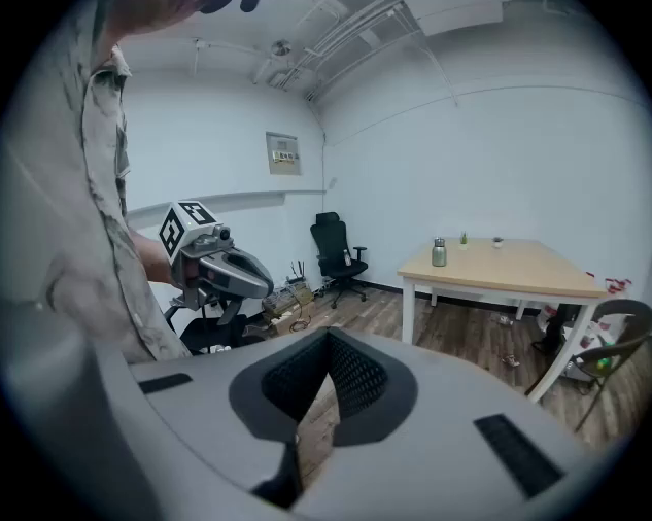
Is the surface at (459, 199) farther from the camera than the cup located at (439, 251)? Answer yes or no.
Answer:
Yes.
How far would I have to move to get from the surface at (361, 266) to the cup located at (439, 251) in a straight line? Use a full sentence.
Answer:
The distance separating the surface at (361, 266) and the cup located at (439, 251) is roughly 1.35 m.
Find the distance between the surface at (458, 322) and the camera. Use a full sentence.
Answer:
Measured from the camera, the surface at (458, 322) is 1.24 m away.
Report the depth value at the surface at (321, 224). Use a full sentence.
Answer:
The distance between the lens and the surface at (321, 224) is 2.28 m.
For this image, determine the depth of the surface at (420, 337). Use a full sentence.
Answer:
The surface at (420, 337) lies at roughly 1.23 m from the camera.
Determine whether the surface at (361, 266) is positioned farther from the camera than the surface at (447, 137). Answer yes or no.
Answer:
Yes.
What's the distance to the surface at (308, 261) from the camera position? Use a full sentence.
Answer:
Seen from the camera, the surface at (308, 261) lies at a depth of 2.34 m.
